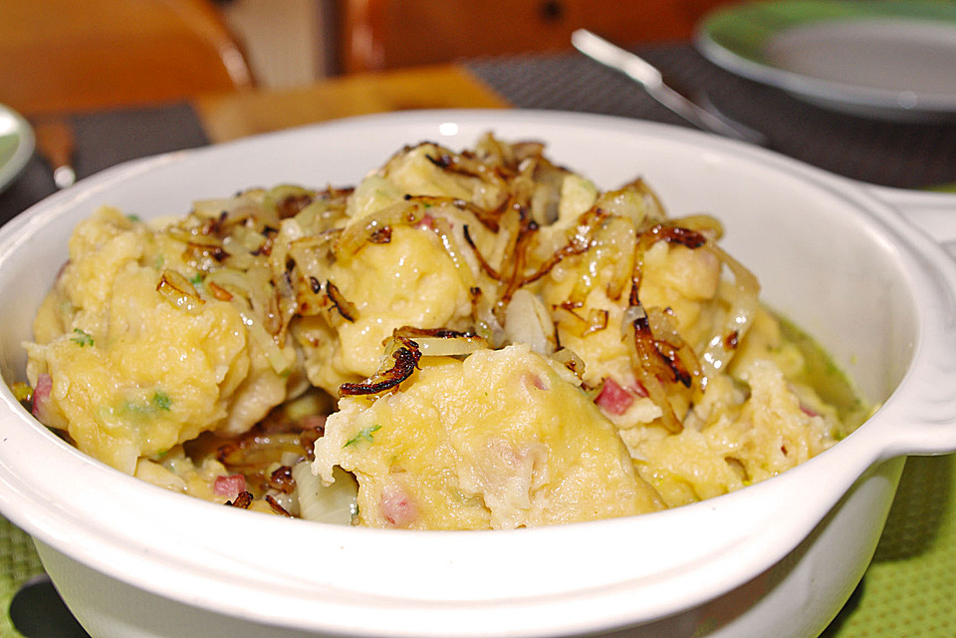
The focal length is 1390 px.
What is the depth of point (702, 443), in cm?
36.0
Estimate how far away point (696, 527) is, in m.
0.27
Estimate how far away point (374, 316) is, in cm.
35.9
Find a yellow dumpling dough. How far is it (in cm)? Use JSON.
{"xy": [484, 450], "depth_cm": 31.3}
